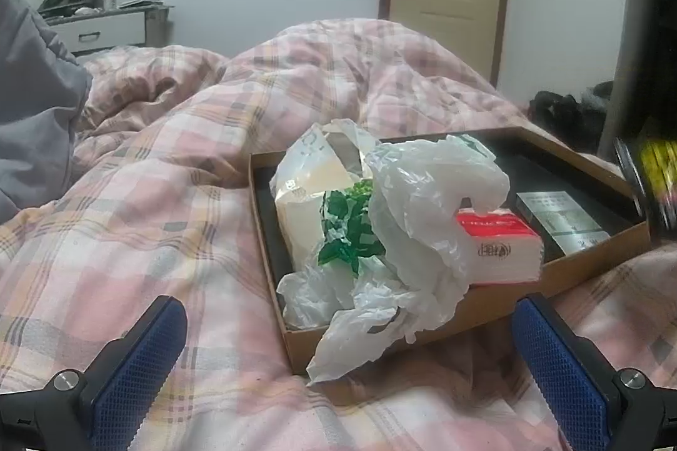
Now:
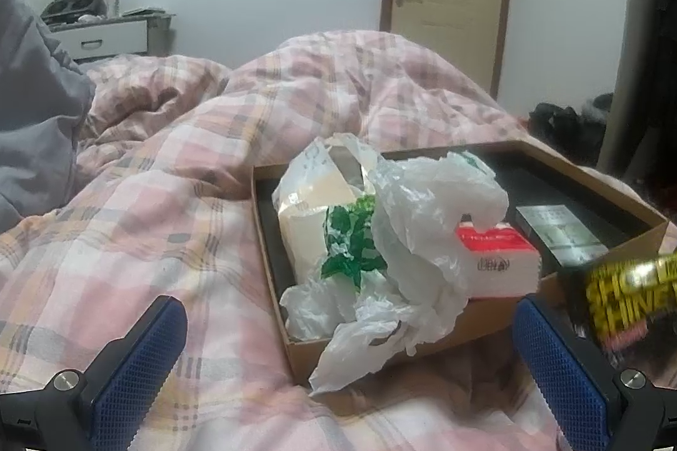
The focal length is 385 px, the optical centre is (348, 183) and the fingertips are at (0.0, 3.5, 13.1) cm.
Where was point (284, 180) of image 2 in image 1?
[281, 167]
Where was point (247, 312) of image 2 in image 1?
[245, 301]
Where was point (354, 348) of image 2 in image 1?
[352, 336]
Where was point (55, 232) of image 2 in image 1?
[50, 223]
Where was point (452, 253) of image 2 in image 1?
[451, 237]
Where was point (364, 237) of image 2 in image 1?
[361, 222]
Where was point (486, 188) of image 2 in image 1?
[486, 171]
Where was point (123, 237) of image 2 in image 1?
[119, 227]
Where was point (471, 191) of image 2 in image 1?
[471, 173]
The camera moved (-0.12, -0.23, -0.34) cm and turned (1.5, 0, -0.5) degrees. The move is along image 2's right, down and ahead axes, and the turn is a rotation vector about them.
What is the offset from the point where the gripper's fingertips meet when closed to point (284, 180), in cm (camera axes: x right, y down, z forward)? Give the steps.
Match in image 1: (281, 167)
Lens distortion: small
With the camera's turn undone = (281, 167) rotated by (-1.5, 0, 0.5) degrees = (281, 177)
Parallax in x = 281 − 284 = -3 px, too small to triangulate
Depth by eye ≈ 26.5 cm
Right of the camera = (x − centre x) × depth ÷ focal length = (284 − 348) × 26.5 ÷ 385 = -4.4 cm
Down from the camera = (y − centre y) × depth ÷ focal length = (180 − 183) × 26.5 ÷ 385 = -0.2 cm
Offset = (right, down, depth) − fingertips = (-4.4, -0.2, 26.5) − (0.0, 3.5, 13.1) = (-4.4, -3.7, 13.4) cm
If I closed now, would that point be between the fingertips? no
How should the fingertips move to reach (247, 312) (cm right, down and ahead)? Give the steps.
Match in image 1: (245, 301)
Lens distortion: small
With the camera's turn undone = (245, 301) rotated by (-1.5, 0, 0.5) degrees = (243, 311)
Parallax in x = 243 − 247 = -4 px, too small to triangulate
Depth by eye ≈ 19.0 cm
Right of the camera ≈ -5.3 cm
Down from the camera ≈ 6.8 cm
Offset = (right, down, depth) − fingertips = (-5.3, 6.8, 19.0) − (0.0, 3.5, 13.1) = (-5.3, 3.3, 5.9) cm
If I closed now, would that point be between the fingertips? no
